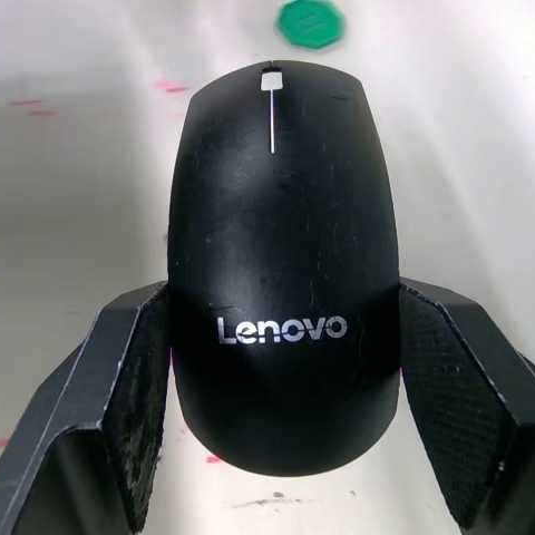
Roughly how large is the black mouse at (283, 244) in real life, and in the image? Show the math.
Real span ≈ 9.5 cm
Endpoints: (283, 61), (283, 475)
Apparent span = 475 - 61 = 414 px
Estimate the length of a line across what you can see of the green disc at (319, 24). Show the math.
Real span ≈ 4.5 cm
Endpoints: (278, 24), (342, 24)
Apparent span = 342 - 278 = 64 px
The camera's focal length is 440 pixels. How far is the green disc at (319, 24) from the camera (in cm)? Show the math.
Distance from the camera = focal length × real span / apparent span = 440 × 4.5 / 64 = 30.9 cm
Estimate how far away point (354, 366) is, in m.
0.09
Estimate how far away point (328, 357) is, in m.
0.08
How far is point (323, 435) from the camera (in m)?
0.09
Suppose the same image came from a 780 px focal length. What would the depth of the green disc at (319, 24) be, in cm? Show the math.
Distance from the camera = focal length × real span / apparent span = 780 × 4.5 / 64 = 54.8 cm
